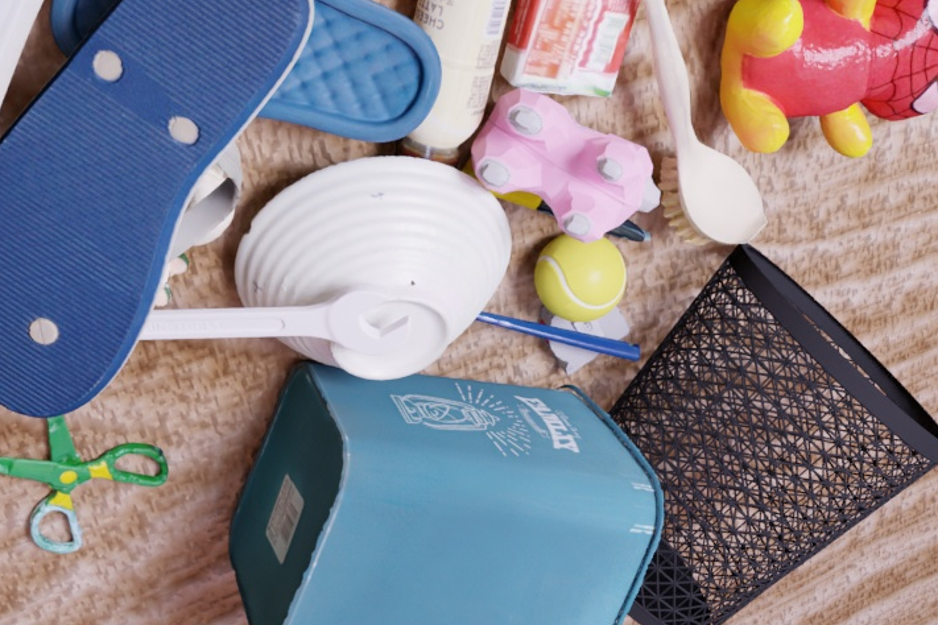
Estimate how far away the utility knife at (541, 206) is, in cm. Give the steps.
Edges: (463, 171), (650, 234)
Actual size across the line of sight ≈ 13.8 cm
Apparent size = √((650 − 463)² + (234 − 171)²) = 197 px
Focal length ≈ 1210 px
Distance = focal length × actual size ÷ apparent size = 1210 × 13.8 ÷ 197 = 84.8 cm
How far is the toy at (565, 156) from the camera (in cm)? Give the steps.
Edges: (487, 116), (658, 206)
Actual size across the line of sight ≈ 12.6 cm
Apparent size = √((658 − 487)² + (206 − 116)²) = 193 px
Distance = focal length × actual size ÷ apparent size = 1210 × 12.6 ÷ 193 = 79.0 cm
